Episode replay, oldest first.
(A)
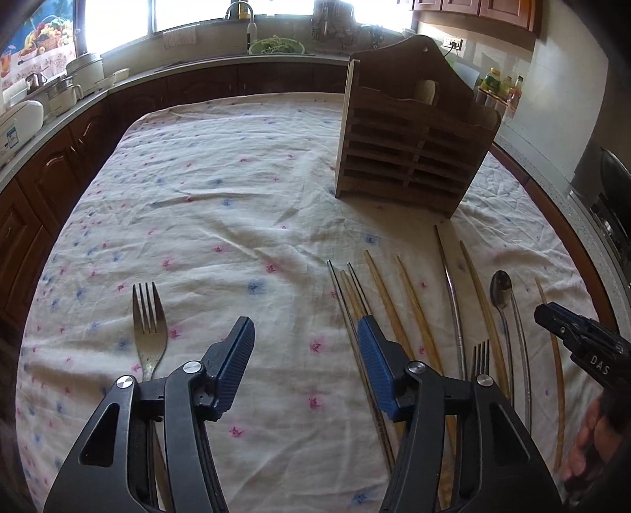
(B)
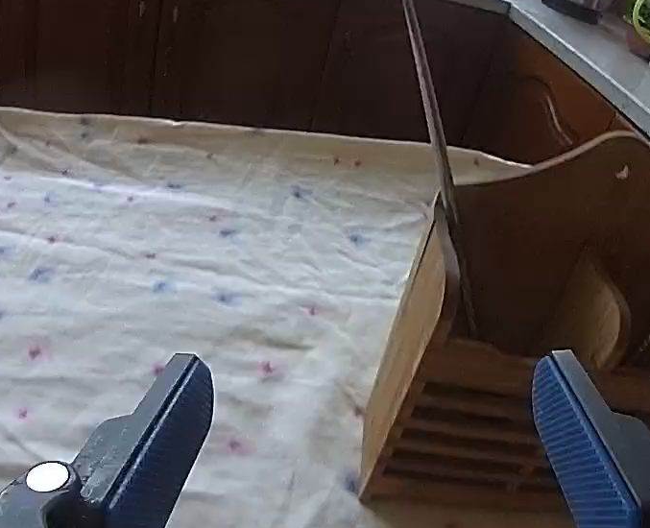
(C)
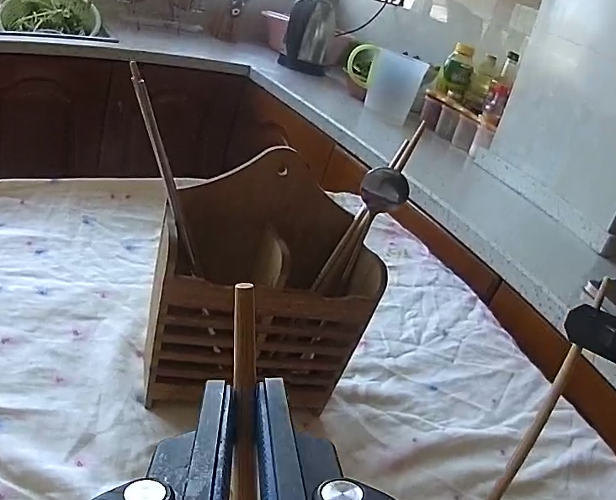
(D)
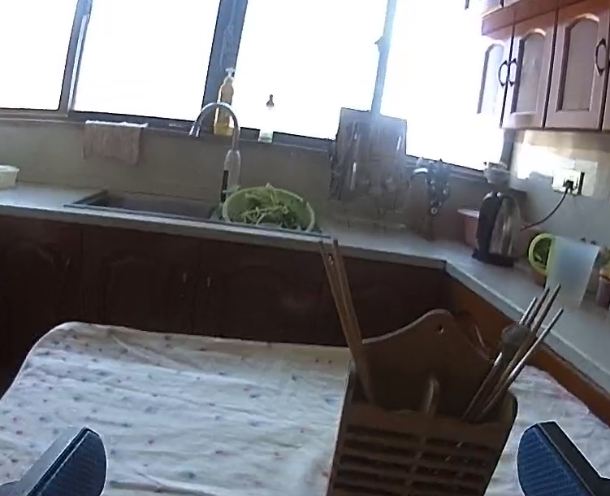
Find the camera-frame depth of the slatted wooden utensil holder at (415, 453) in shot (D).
0.39 metres
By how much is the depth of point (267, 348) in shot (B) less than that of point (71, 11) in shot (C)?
0.90 metres
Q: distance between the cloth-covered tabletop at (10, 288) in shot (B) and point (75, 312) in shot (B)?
0.05 metres
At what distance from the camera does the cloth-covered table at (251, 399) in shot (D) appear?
0.59 metres
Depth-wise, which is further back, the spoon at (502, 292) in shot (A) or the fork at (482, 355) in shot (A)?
the spoon
